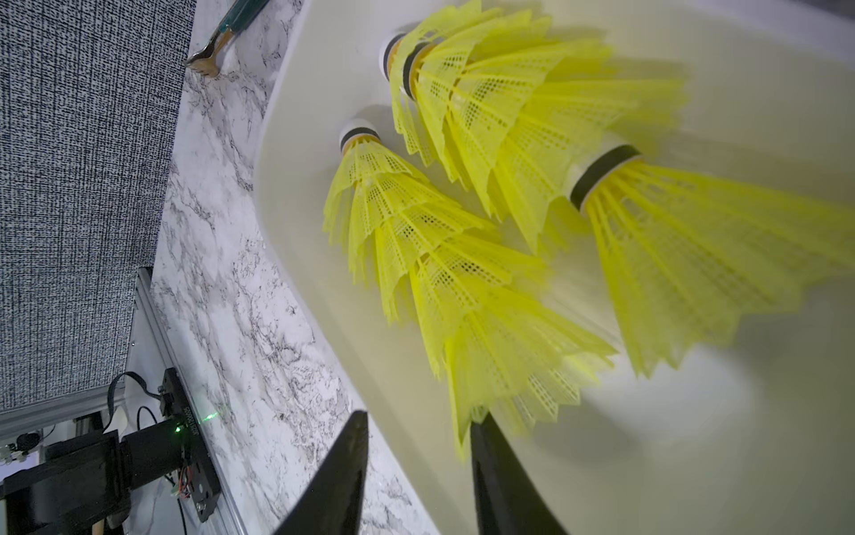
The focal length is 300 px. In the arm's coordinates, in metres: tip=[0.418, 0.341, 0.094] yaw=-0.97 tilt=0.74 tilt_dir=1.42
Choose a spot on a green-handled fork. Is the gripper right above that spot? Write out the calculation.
Green-handled fork: at (233, 26)
Going straight down, the gripper lands at: (499, 365)
Error right in the picture ~ -0.275 m
Error up in the picture ~ 0.277 m
Picture right, in the arm's axes = (cos(yaw), sin(yaw)) = (cos(-0.97), sin(-0.97)) = (0.565, -0.825)
Picture up, in the arm's axes = (-sin(yaw), cos(yaw)) = (0.825, 0.565)
Move = error right * picture right + error up * picture up = -0.275 * (0.565, -0.825) + 0.277 * (0.825, 0.565) = (0.073, 0.383) m
Target = tip + move = (0.418, 0.341) + (0.073, 0.383) = (0.491, 0.724) m
Distance to move = sqrt(0.073**2 + 0.383**2) = 0.390 m
Lined up (within 0.02 m)? 0.390 >= 0.02, so no
